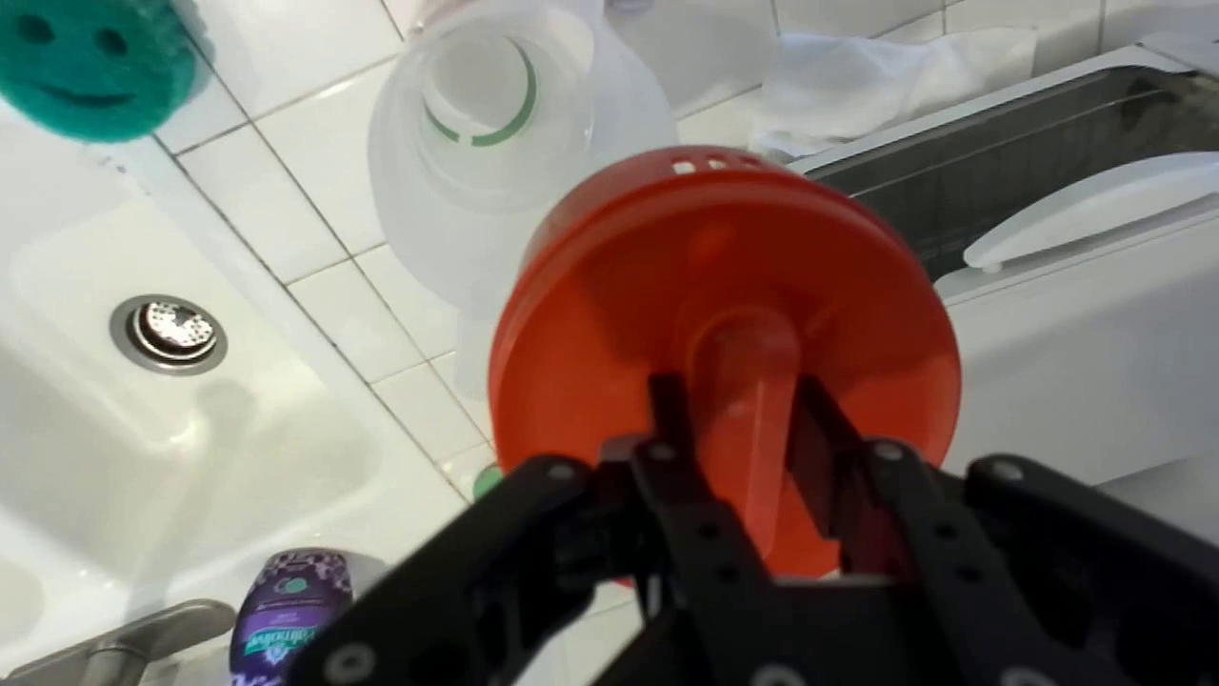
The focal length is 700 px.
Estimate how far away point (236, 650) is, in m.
0.63
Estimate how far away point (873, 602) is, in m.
0.09
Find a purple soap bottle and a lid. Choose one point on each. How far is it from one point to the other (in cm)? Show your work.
Purple soap bottle: pixel (298, 598), depth ≈ 66.3 cm
Lid: pixel (712, 272), depth ≈ 15.4 cm
Gap across the image ≈ 41.0 cm
Depth gap = 66.3 - 15.4 = 50.9 cm
Total distance = √(gap across the image² + depth gap²) = √(41.0² + 50.9²) = 65.4 cm
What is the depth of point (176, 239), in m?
0.70
